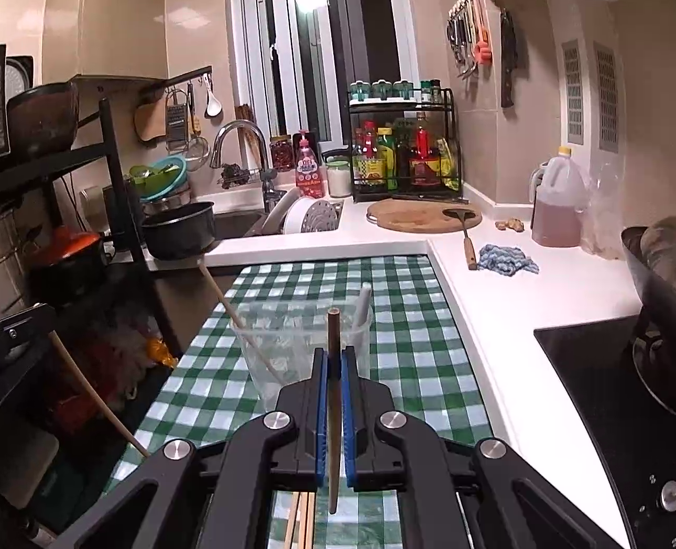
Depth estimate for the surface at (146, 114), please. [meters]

1.170m

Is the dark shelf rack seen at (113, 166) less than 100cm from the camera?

Yes

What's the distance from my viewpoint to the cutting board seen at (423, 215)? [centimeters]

89.1cm

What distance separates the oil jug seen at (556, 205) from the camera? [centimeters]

63.3cm

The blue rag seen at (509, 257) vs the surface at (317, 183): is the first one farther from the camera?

No

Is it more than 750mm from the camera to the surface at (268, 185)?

Yes

